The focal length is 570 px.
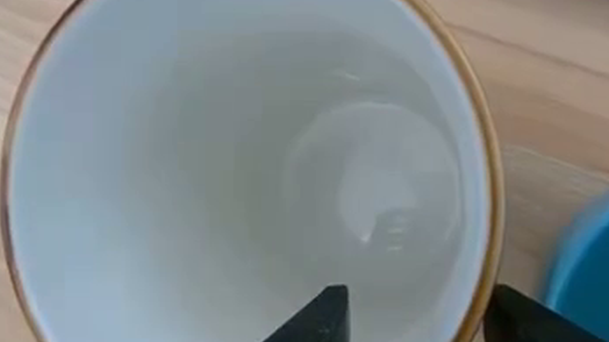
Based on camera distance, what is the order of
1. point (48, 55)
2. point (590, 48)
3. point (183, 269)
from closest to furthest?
1. point (48, 55)
2. point (183, 269)
3. point (590, 48)

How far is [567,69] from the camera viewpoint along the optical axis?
0.231 m

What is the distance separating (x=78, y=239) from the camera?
0.120 metres

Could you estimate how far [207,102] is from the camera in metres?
0.136

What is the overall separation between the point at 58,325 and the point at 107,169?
33mm

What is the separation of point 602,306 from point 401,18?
137mm

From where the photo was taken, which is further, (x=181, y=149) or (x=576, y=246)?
(x=181, y=149)

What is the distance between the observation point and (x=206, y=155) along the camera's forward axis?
14.3cm

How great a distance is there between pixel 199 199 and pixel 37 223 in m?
0.037

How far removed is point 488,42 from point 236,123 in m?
0.143

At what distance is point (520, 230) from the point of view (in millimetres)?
194

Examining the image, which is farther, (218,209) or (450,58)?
(218,209)

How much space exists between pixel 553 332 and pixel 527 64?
182mm

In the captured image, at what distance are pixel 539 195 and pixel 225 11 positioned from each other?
0.130m

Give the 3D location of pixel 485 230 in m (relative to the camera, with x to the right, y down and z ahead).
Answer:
(0.027, 0.009, 0.083)

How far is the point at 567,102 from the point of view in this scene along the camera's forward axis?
230 mm

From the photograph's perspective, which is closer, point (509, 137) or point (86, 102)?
point (86, 102)

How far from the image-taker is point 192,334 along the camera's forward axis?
0.126m

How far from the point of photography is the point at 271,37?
0.125 metres

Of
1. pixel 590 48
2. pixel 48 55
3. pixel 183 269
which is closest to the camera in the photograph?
pixel 48 55

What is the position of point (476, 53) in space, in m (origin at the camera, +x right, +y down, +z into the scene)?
(0.075, -0.051, 0.244)

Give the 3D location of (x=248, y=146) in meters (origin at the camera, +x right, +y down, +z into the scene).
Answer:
(-0.014, -0.006, 0.153)

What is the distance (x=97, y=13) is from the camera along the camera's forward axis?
0.113 m
